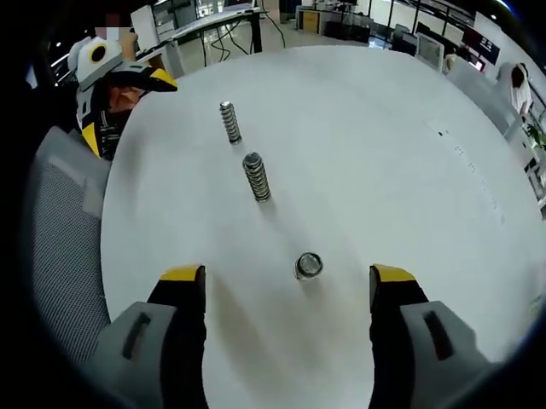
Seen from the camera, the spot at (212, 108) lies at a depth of twenty-eight centimetres.
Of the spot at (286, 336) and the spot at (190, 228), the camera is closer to the spot at (286, 336).
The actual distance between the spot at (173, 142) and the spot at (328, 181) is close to twenty-three centimetres.
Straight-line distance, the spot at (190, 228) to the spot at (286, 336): thirteen centimetres.
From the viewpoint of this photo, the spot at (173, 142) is twenty-four centimetres away.
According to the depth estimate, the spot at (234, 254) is fifteen centimetres from the camera.
